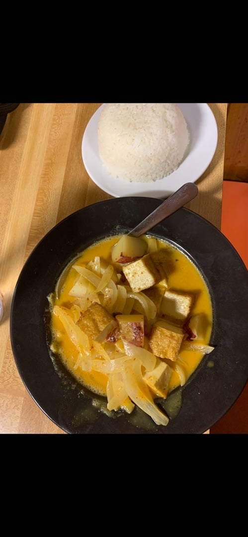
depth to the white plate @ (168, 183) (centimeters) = 66.0
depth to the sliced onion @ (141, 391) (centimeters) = 56.0
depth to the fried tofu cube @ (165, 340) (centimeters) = 55.5
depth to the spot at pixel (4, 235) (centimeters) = 68.6
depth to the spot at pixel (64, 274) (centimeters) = 61.3
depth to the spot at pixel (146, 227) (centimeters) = 60.1
